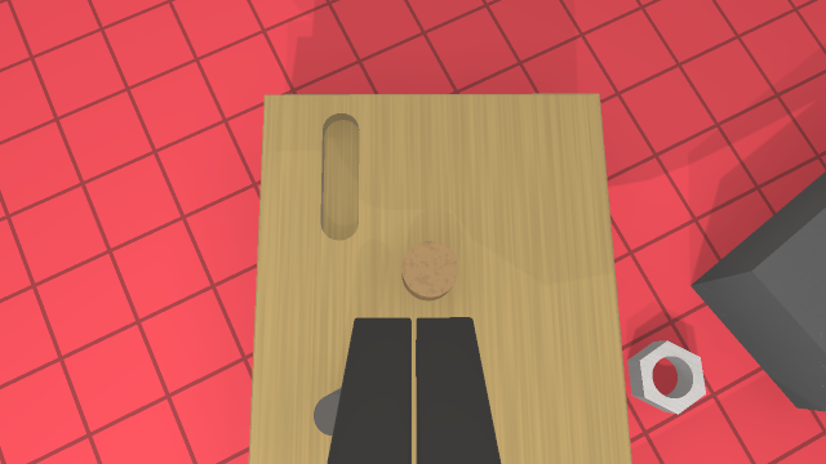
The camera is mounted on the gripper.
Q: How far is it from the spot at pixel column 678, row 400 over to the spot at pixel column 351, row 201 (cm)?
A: Around 12 cm.
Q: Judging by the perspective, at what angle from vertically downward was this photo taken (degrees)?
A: Around 12 deg.
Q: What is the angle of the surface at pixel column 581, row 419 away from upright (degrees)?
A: Around 90 deg.
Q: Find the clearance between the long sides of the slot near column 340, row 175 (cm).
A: Around 1 cm.
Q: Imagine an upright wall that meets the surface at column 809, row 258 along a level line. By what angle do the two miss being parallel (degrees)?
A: Around 90 deg.
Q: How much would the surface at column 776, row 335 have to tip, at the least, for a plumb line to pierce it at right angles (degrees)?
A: Around 90 deg.
